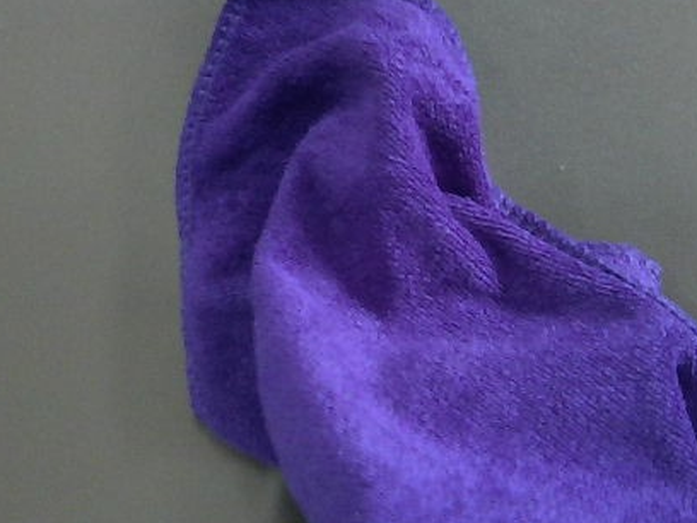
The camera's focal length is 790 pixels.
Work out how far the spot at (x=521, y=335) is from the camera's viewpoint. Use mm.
175 millimeters.

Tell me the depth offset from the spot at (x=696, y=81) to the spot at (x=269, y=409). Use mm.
-47 millimeters.

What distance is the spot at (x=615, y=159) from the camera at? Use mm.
204 millimeters.

